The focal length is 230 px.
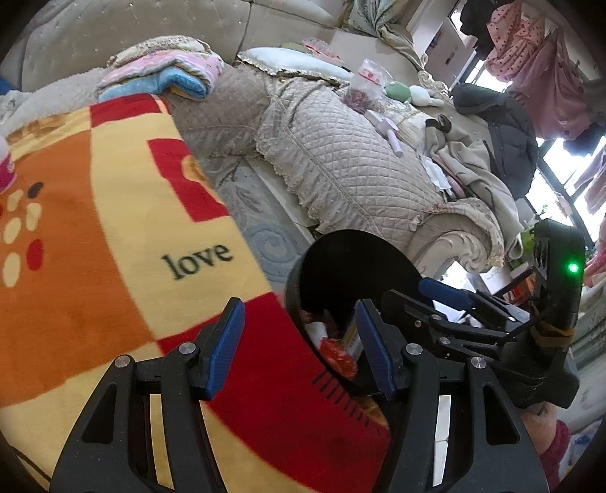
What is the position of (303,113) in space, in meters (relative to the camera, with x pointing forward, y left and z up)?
(0.849, -0.016, 0.552)

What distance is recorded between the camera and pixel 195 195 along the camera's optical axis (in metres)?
0.213

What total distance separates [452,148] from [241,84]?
3.234ft

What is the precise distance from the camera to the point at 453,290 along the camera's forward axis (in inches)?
7.26

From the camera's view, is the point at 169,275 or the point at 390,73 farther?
the point at 390,73

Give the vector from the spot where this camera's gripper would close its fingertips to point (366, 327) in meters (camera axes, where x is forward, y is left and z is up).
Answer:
(-0.029, -0.031, -0.002)

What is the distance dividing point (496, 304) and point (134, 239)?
0.330 m

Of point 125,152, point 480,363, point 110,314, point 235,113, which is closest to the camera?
point 480,363

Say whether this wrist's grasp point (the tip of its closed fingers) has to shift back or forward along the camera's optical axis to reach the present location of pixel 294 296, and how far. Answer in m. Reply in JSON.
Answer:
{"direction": "forward", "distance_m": 0.079}

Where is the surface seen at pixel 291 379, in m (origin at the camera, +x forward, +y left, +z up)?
(0.149, 0.006, -0.095)

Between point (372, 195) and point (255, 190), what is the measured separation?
0.530 meters

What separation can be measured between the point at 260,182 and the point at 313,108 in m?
0.411

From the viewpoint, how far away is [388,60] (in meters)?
1.072

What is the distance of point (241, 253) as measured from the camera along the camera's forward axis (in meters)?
0.200

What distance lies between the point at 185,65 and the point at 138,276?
82.5 centimetres

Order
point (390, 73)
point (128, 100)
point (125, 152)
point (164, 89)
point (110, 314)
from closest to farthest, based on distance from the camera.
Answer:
point (110, 314) → point (125, 152) → point (128, 100) → point (164, 89) → point (390, 73)

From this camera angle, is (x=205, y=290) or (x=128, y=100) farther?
(x=128, y=100)

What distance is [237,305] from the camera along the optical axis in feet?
0.373

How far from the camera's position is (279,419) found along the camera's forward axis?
0.401ft

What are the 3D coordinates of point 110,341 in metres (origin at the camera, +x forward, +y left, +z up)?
(0.108, 0.126, -0.062)

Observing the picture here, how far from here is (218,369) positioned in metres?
0.075

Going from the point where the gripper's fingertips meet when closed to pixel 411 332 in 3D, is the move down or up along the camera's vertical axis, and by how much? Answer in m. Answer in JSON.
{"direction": "down", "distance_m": 0.024}

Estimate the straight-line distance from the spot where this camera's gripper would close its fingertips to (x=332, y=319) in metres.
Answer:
0.274

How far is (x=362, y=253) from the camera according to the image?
320 mm

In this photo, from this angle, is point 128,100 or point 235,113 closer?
point 128,100

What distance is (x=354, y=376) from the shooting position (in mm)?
226

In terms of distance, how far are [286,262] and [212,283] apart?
66.8cm
